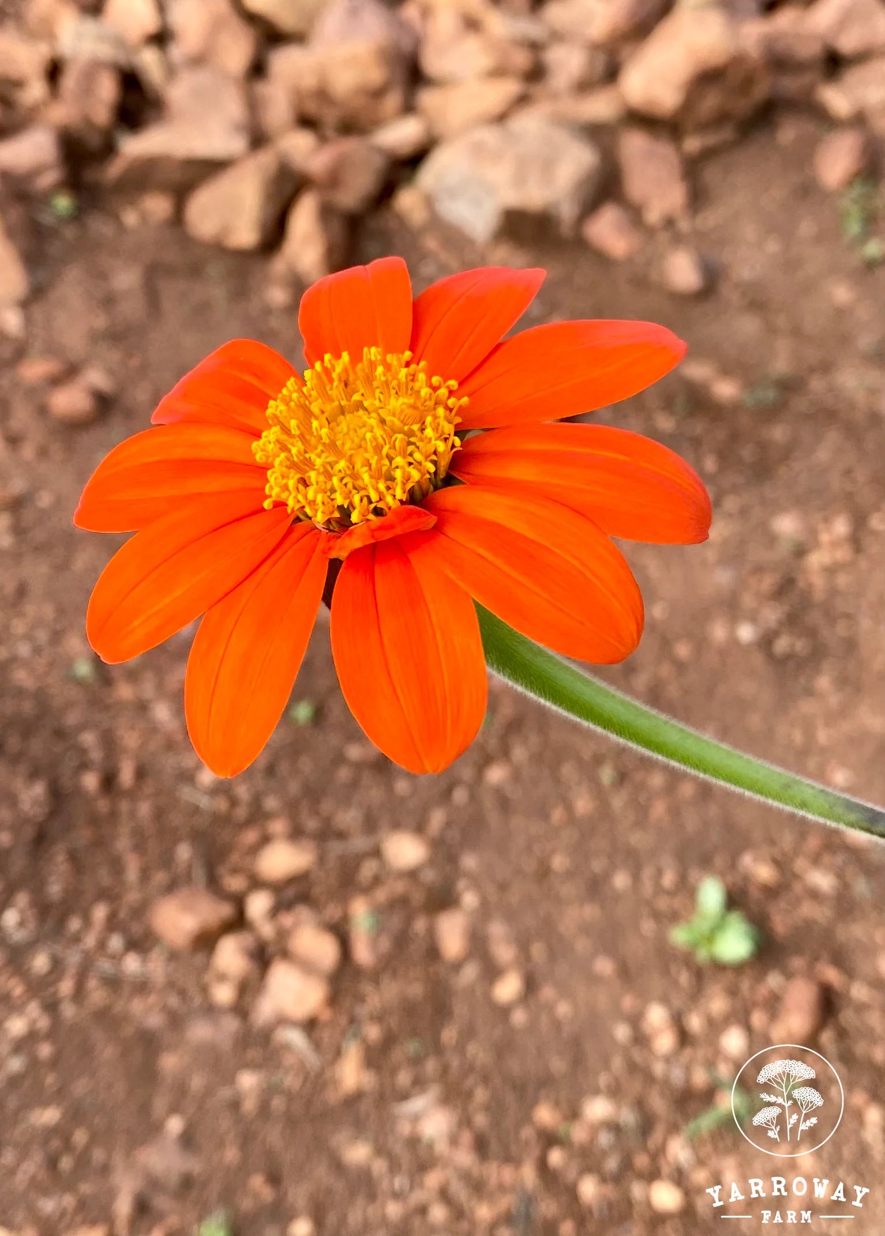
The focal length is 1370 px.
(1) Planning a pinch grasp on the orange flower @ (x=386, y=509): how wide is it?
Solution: 7.1 centimetres
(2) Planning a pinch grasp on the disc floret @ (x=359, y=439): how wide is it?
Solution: 2.3 centimetres
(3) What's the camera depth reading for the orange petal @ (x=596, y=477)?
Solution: 14.6 centimetres
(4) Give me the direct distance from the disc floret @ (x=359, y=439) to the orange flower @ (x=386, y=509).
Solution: 0.9 centimetres
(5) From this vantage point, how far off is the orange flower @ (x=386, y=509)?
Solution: 15.0 centimetres
